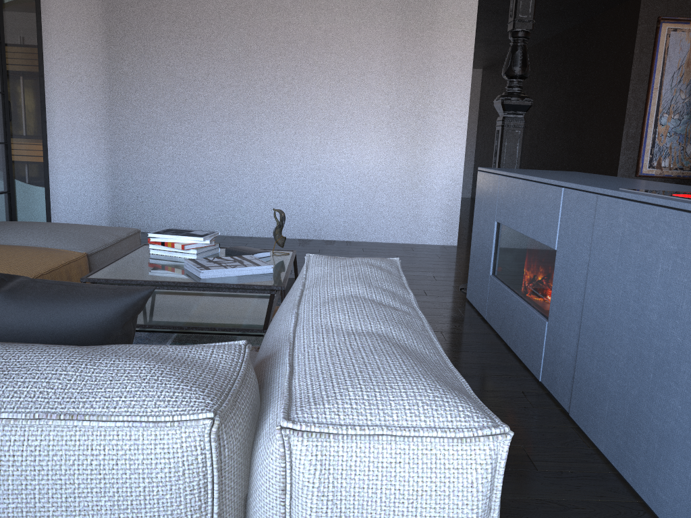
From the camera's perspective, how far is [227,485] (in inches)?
27.8

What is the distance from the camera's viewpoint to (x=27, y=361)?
757 mm

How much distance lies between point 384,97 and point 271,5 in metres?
1.32

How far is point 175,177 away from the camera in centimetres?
572

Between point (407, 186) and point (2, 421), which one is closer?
point (2, 421)

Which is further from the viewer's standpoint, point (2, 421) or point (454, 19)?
point (454, 19)

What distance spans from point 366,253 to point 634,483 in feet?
12.1

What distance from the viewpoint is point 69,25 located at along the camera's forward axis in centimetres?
542

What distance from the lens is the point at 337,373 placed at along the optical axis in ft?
2.49

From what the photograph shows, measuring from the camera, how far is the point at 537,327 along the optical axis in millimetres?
2539

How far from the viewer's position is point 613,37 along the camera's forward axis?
6020 millimetres

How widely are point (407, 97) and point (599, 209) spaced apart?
3881 mm

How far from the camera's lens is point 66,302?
3.16 feet

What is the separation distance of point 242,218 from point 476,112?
7.02 metres

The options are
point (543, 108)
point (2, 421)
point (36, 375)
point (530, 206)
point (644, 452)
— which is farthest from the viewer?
point (543, 108)

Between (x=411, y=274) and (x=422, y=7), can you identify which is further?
(x=422, y=7)

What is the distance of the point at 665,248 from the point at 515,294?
1.28 m

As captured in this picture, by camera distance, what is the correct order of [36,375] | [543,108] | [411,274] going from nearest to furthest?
[36,375], [411,274], [543,108]

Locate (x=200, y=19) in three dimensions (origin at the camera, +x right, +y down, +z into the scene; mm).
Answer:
(-1316, -2216, 5440)

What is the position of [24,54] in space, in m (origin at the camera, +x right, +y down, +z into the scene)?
(-2.94, -1.91, 5.48)

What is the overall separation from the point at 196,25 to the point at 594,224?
4.54 metres

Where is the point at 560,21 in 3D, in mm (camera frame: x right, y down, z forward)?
(2447, -2753, 6814)

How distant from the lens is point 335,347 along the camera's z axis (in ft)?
2.85
